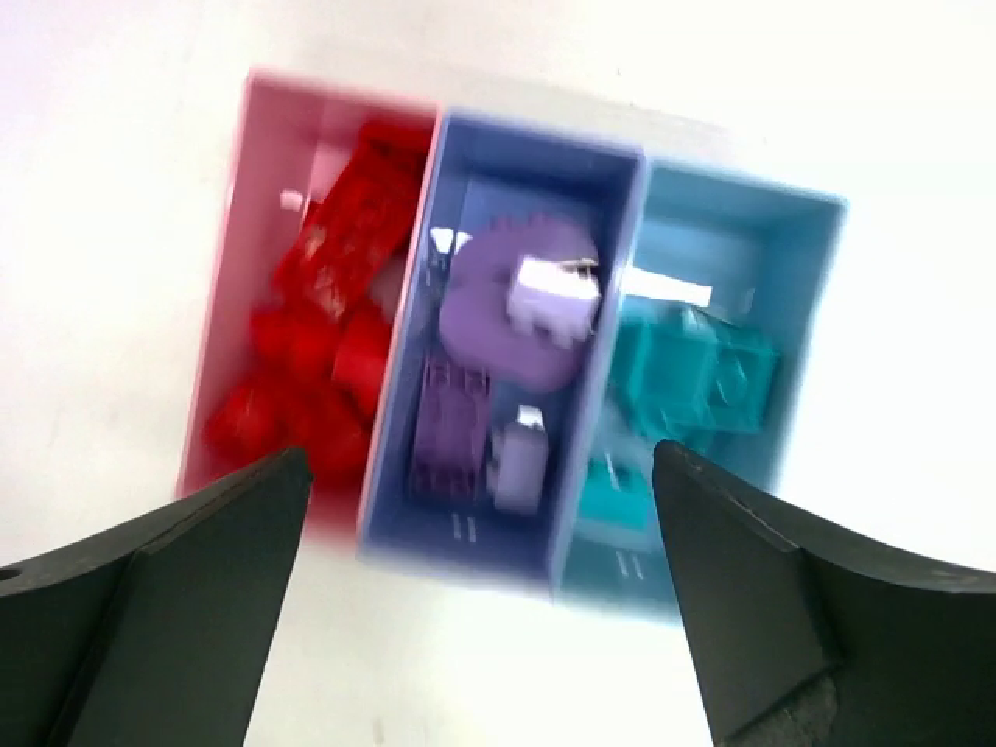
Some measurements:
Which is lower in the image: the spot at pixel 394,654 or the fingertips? The spot at pixel 394,654
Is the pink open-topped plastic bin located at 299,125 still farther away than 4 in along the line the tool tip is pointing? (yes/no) Yes
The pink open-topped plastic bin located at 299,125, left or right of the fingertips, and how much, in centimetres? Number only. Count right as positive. -8
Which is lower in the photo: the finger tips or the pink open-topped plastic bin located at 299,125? The finger tips
